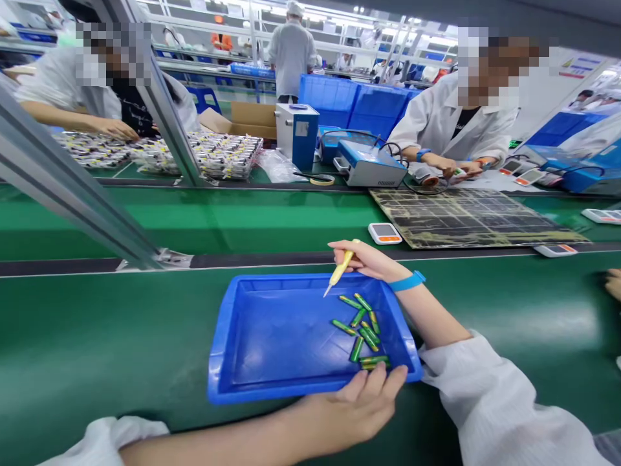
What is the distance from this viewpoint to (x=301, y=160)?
0.708 meters

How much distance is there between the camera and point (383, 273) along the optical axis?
31.6 centimetres

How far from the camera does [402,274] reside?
0.309 metres

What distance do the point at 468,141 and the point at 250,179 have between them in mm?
1015

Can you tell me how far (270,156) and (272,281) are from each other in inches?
23.46

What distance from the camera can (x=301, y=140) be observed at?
0.651 metres

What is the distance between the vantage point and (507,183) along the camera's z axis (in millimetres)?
879

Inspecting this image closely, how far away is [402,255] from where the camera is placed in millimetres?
469

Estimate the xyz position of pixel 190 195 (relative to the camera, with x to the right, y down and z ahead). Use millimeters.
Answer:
(-378, -157, 653)

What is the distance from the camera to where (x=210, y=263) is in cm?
41.8

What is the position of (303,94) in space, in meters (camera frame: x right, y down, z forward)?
(-0.067, -1.763, 1.970)

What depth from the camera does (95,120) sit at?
0.670m

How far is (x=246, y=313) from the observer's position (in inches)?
13.47

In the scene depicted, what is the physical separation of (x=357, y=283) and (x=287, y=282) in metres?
0.136

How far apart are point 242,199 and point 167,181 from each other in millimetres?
227

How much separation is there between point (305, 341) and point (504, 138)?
4.043 ft

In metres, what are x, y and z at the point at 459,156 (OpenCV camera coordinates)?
(0.742, -0.503, 1.000)

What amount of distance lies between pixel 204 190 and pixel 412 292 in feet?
2.098
